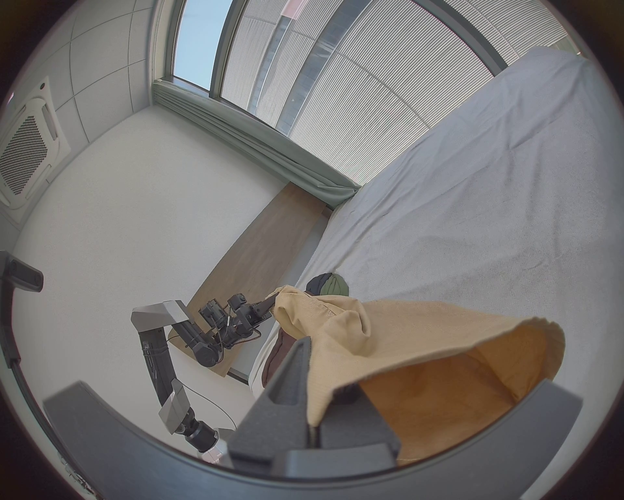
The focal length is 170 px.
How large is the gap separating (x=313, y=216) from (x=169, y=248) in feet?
3.618

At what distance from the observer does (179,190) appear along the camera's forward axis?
1026mm

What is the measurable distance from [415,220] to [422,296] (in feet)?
0.806

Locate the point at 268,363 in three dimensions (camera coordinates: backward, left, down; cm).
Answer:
(-55.5, 16.3, 43.0)

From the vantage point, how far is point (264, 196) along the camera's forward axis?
134.6cm

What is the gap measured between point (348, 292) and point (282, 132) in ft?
4.389

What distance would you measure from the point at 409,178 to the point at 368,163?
628mm

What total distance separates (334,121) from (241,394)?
1815mm

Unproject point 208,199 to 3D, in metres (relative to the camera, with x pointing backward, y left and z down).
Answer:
(-1.112, 0.769, -0.377)

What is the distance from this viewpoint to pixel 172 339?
2.270 feet

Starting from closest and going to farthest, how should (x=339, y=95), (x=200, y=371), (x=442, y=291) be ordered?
(x=442, y=291) → (x=200, y=371) → (x=339, y=95)

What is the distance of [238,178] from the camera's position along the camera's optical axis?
1.293 m

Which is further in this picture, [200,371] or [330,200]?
[330,200]

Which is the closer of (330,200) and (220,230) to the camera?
(220,230)

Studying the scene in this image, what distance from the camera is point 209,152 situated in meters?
1.247

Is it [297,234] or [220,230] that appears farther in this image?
[297,234]

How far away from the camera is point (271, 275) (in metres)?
1.079

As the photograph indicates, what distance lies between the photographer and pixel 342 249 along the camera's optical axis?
0.777 meters

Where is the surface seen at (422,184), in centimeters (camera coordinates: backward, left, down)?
(-50.6, -39.2, -23.2)

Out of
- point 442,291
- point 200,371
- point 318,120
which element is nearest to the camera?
point 442,291

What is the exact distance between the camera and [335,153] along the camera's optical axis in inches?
46.80

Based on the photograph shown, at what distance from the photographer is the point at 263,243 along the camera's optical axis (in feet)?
3.738

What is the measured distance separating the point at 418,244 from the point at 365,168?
1.019 meters
